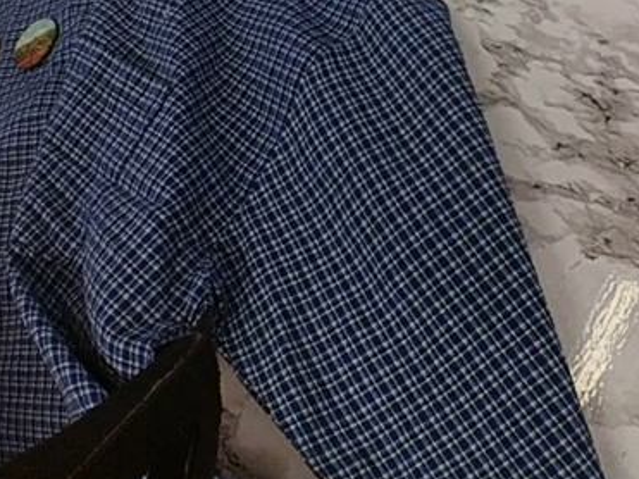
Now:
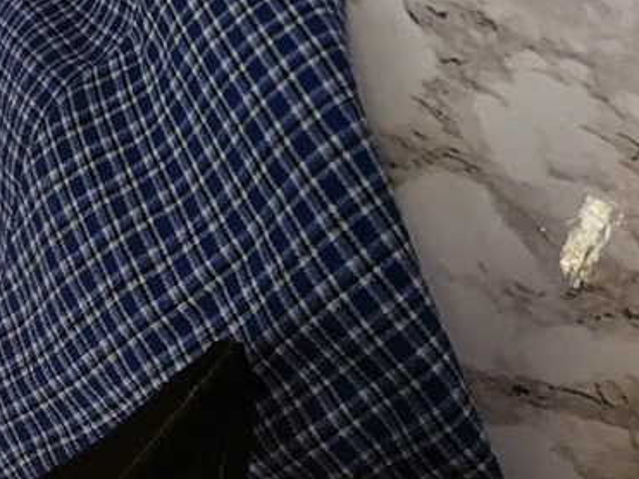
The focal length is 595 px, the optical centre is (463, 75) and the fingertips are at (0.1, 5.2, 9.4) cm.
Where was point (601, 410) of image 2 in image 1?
[571, 194]
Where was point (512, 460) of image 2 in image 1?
[535, 217]
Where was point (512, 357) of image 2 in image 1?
[533, 173]
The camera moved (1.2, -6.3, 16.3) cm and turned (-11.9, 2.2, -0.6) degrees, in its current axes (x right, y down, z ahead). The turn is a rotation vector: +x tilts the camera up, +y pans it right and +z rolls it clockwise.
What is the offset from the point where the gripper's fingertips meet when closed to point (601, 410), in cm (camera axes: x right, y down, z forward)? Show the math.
In image 1: (571, 194)
Lens distortion: too large to triangulate
Depth ~ 9.5 cm
Right of the camera ~ 2.5 cm
Down from the camera ~ 6.2 cm
Offset = (right, down, depth) - fingertips = (2.5, 6.2, 9.5) - (0.1, 5.2, 9.4) = (2.4, 1.0, 0.1) cm
Between the fingers? maybe
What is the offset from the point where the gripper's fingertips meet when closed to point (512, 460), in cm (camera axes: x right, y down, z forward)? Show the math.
In image 1: (535, 217)
Lens distortion: too large to triangulate
Depth ~ 9.3 cm
Right of the camera ~ 0.9 cm
Down from the camera ~ 7.1 cm
Offset = (right, down, depth) - fingertips = (0.9, 7.1, 9.3) - (0.1, 5.2, 9.4) = (0.8, 1.9, -0.1) cm
Between the fingers? maybe
